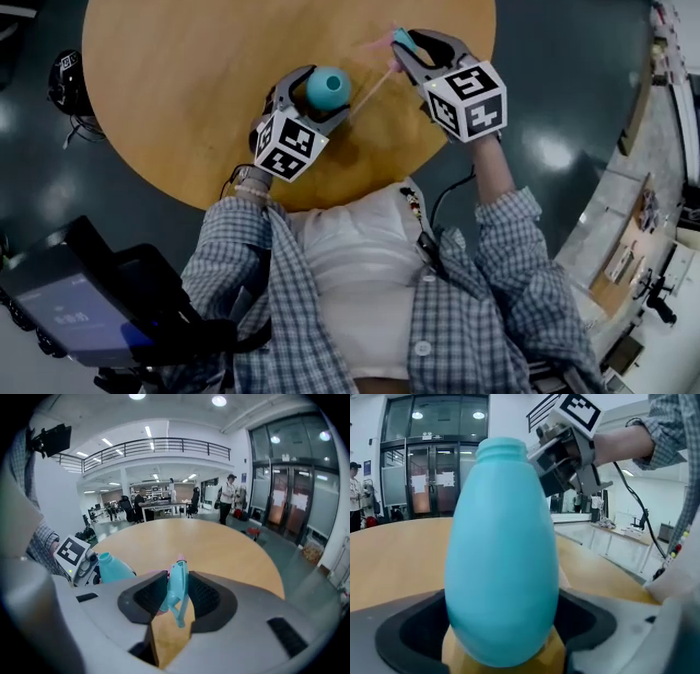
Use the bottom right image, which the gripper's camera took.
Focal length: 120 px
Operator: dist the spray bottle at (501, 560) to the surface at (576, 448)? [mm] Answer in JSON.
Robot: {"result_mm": 172}
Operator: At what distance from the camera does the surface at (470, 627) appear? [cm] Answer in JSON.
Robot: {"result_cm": 6.6}
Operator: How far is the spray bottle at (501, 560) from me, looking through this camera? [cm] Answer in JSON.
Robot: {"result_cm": 6.5}
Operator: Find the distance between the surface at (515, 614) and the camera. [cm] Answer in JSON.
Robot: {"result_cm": 6.7}
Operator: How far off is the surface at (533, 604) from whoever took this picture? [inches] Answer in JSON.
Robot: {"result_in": 2.8}
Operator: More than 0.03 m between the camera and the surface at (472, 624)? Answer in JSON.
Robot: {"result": true}
